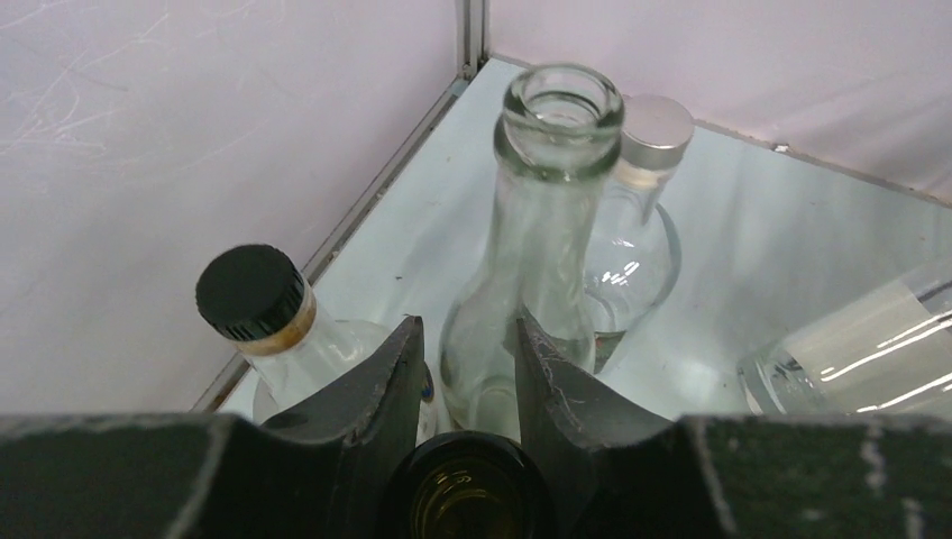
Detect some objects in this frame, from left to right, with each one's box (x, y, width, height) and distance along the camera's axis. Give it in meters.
- clear glass bottle: [195, 245, 242, 199]; 0.136 m
- clear glass bottle: [584, 94, 110, 279]; 0.272 m
- clear glass bottle: [738, 257, 214, 163]; 0.293 m

